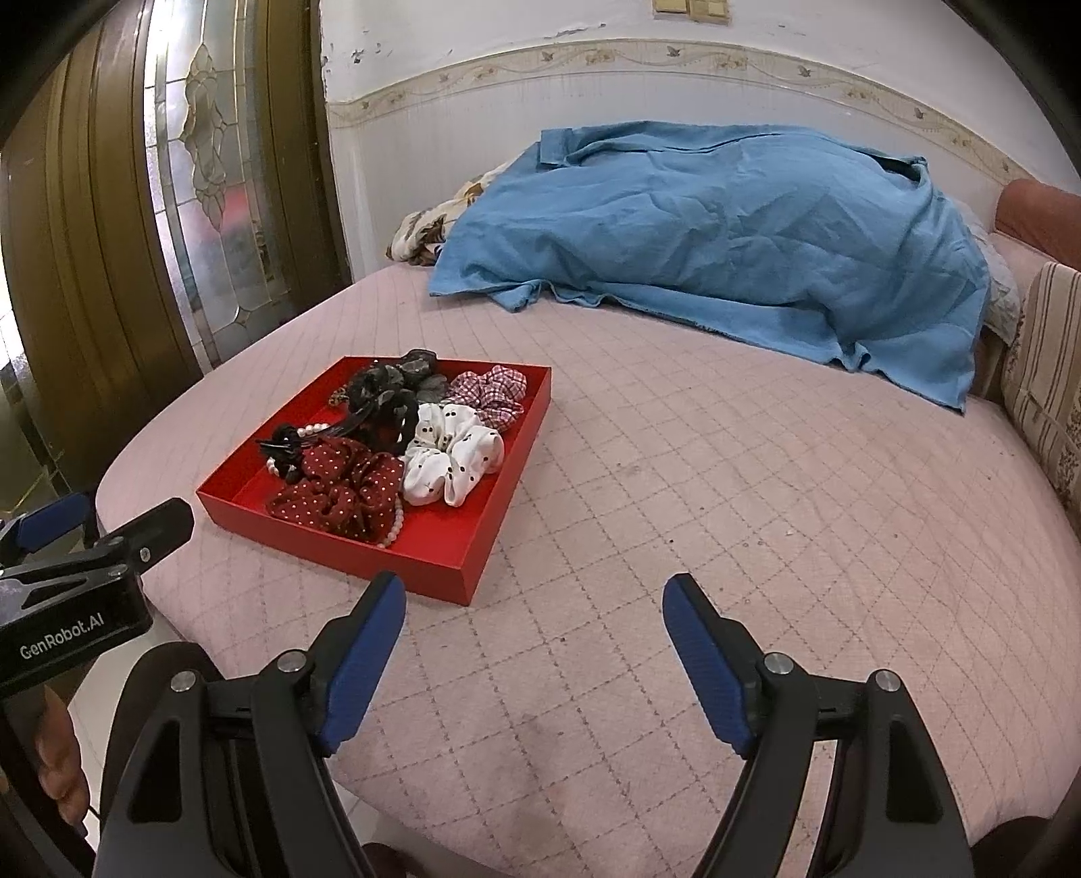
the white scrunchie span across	7.2 cm
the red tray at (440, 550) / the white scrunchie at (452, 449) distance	6.8 cm
